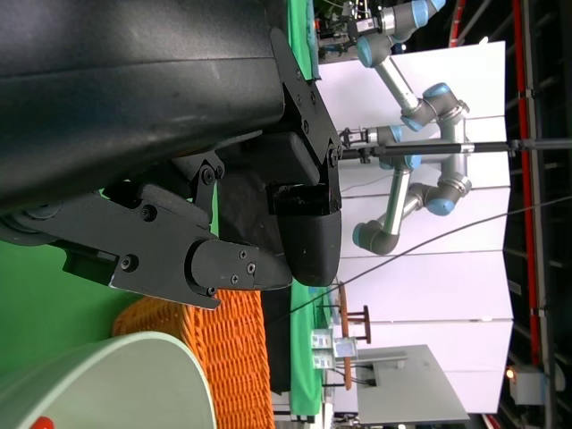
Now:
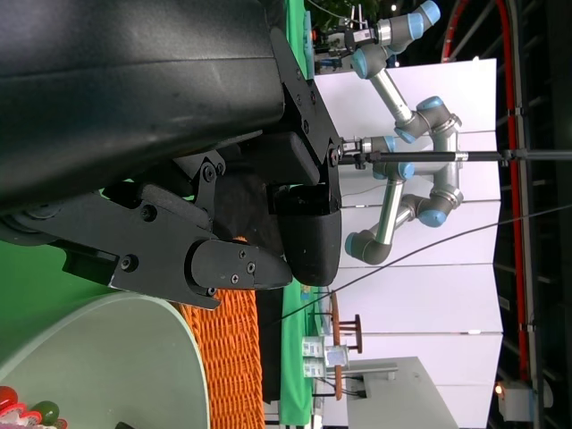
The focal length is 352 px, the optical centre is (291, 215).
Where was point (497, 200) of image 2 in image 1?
[506, 187]
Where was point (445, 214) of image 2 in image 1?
[453, 202]
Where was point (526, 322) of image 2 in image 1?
[538, 306]
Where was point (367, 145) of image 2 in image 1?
[373, 135]
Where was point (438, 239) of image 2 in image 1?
[448, 229]
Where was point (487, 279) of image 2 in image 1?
[497, 265]
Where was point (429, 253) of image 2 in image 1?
[438, 242]
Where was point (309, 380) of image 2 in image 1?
[319, 371]
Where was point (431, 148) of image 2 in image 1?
[438, 136]
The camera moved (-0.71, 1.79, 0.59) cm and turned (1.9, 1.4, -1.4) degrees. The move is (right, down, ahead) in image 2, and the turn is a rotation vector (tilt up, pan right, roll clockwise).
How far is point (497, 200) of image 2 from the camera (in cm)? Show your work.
In image 1: (506, 187)
Lens distortion: small
Without the rotation = (506, 187) rotated by (-1.9, -1.4, 1.4) degrees = (494, 204)
Parallax in y = 204 - 200 = 4 px, too small to triangulate
Depth by eye ~ 196.6 cm
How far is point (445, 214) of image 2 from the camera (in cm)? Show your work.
In image 1: (453, 202)
Lens distortion: small
Without the rotation = (453, 202) rotated by (-1.9, -1.4, 1.4) degrees = (443, 218)
Parallax in y = 218 - 214 = 4 px, too small to triangulate
Depth by eye ~ 168.5 cm
